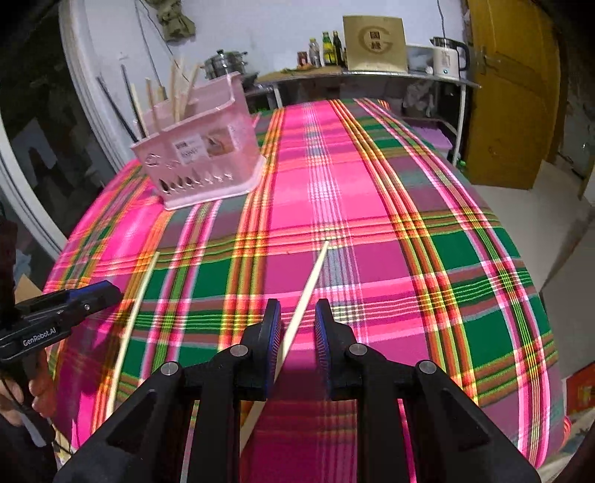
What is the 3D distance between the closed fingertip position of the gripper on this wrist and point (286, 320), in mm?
28

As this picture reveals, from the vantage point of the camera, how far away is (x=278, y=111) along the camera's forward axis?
508 millimetres

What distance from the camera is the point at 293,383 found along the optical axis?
124 mm

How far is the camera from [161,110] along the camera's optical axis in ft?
0.821

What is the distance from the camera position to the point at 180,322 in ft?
0.544

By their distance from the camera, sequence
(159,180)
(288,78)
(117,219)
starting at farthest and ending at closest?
(288,78) → (117,219) → (159,180)

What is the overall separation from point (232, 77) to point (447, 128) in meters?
1.438

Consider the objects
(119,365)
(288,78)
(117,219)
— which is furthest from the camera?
(288,78)

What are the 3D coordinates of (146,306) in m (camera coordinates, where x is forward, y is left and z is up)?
(0.182, 0.145, -0.056)

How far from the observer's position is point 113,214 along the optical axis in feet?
1.115

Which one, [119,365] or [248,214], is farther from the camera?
[248,214]

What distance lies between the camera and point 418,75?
0.747 meters

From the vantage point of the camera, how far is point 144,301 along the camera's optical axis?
0.186 m

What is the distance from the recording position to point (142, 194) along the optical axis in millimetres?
354

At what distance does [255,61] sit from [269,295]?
1657mm

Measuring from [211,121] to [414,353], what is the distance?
266 millimetres

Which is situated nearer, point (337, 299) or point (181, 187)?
point (337, 299)

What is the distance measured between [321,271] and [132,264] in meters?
0.224

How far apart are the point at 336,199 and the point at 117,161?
1.380 metres

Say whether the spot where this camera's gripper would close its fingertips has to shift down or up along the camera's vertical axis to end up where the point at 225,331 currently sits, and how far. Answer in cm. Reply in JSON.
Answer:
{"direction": "down", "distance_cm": 2.4}

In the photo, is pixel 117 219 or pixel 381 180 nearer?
pixel 381 180

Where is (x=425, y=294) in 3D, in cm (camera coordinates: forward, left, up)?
(14.2, -9.2, -3.2)

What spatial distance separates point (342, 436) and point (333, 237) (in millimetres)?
152

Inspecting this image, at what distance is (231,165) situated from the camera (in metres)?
0.241

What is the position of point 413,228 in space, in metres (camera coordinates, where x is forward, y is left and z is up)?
(0.181, -0.102, 0.018)

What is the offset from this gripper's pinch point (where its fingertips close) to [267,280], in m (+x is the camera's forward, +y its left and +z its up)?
(0.048, 0.023, 0.012)

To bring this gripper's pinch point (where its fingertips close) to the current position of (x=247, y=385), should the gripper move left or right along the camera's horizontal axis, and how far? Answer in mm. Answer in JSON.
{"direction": "left", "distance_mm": 17}
